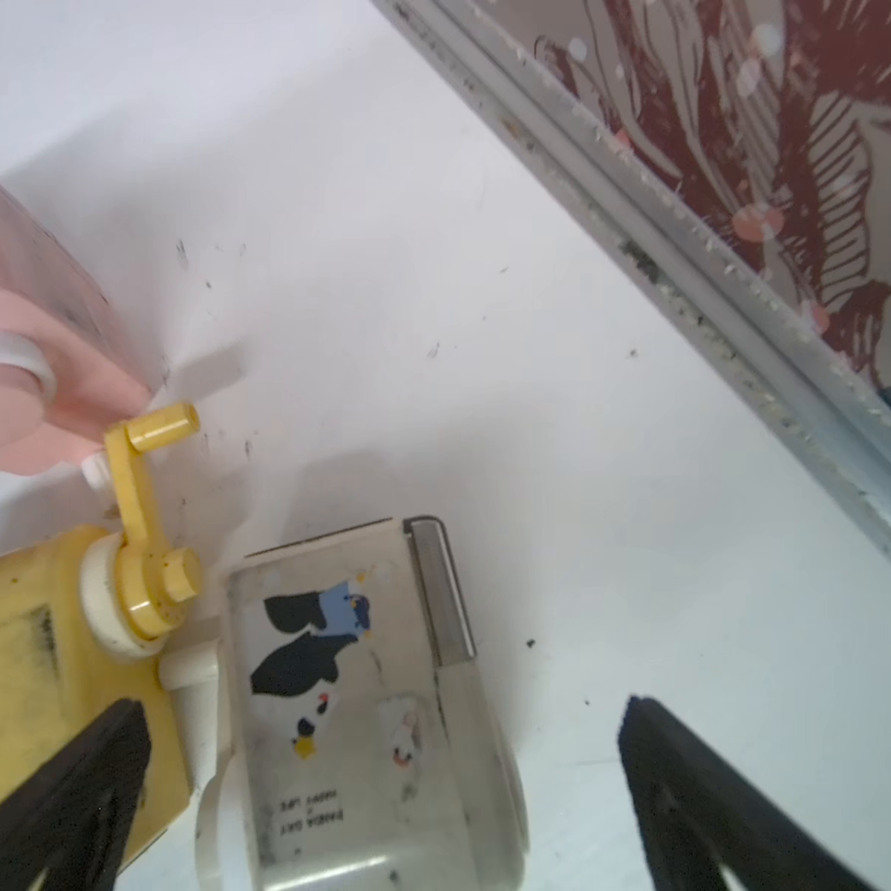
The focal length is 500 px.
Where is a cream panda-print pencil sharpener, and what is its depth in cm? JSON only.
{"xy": [362, 790], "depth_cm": 11.5}
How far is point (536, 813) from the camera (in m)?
0.15
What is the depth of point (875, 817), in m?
0.14
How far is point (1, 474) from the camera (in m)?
0.19
